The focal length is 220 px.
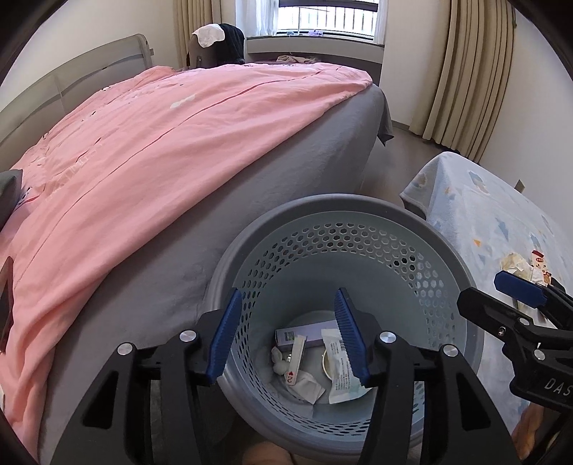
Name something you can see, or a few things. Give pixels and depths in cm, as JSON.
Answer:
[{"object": "crumpled tissue", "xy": [304, 387], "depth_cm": 30.7}, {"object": "small box", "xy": [304, 332], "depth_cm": 35.4}]

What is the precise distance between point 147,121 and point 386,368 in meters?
0.416

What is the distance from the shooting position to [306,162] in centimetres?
30.6

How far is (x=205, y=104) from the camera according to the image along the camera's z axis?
29.1 centimetres

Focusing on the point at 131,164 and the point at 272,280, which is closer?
the point at 131,164

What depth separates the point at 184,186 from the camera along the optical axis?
0.199 meters

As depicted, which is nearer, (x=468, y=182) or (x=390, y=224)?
(x=390, y=224)

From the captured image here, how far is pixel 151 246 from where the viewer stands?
179 mm

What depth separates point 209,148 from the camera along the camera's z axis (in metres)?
0.232

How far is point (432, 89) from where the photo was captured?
3.627 ft

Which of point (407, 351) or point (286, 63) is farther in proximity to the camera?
point (286, 63)

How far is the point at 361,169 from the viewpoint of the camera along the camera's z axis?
622 millimetres

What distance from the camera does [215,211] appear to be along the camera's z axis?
0.717ft

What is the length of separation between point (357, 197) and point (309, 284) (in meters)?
0.155

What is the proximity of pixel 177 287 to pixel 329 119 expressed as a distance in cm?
41.6

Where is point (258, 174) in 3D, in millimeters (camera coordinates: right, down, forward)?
(-36, -85, 258)

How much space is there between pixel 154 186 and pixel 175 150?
56 millimetres

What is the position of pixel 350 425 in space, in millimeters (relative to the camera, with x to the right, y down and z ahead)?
(61, 178, 155)
